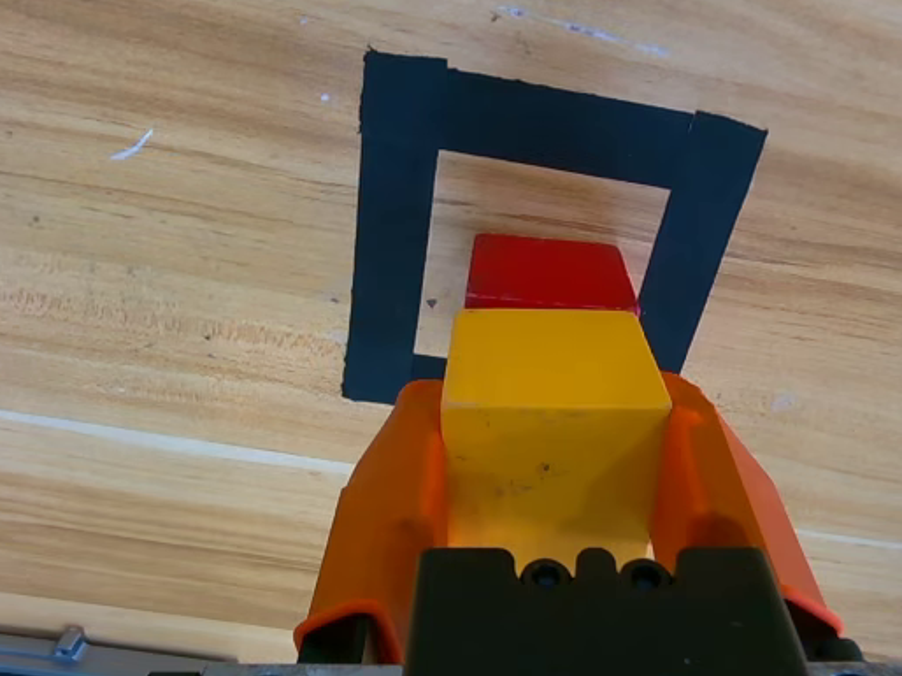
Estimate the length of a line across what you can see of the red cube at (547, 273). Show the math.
Real size ≈ 4.0 cm
Edge pixels: (470, 270), (629, 277)
Size in the image = √((629 − 470)² + (277 − 270)²) = 159 px
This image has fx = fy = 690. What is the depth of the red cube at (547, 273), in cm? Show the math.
Depth = focal length × real size / size in the image = 690 × 4.0 / 159 = 17.4 cm
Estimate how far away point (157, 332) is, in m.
0.207
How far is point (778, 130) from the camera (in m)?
0.175
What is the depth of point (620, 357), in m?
0.132
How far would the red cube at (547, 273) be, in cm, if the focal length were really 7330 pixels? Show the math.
Depth = focal length × real size / size in the image = 7330 × 4.0 / 159 = 184.4 cm
